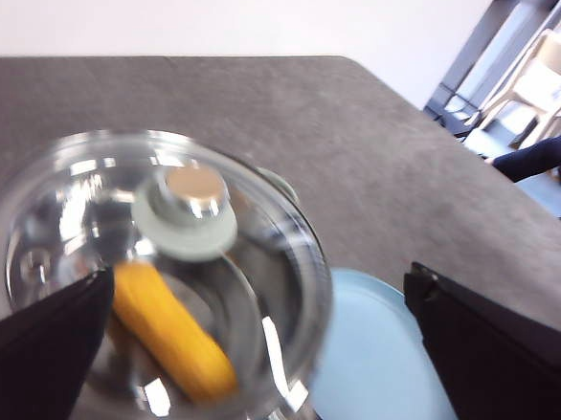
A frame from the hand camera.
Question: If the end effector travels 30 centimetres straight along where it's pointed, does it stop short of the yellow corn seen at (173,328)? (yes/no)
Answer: No

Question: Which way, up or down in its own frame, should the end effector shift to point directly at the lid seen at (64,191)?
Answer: In the gripper's frame, pointing straight at the lid seen at (64,191) requires the gripper to move down.

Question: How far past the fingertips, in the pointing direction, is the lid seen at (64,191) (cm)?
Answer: About 19.1 centimetres.

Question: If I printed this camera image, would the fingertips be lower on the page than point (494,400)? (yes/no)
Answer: No.

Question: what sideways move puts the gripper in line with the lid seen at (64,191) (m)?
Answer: Just about 0.148 metres left.

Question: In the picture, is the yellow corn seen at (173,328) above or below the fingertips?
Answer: In the picture, the yellow corn seen at (173,328) is below the fingertips.

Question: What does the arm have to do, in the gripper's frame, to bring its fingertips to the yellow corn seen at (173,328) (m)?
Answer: Move the gripper 0.063 metres left, 0.131 metres down and 0.144 metres forward.

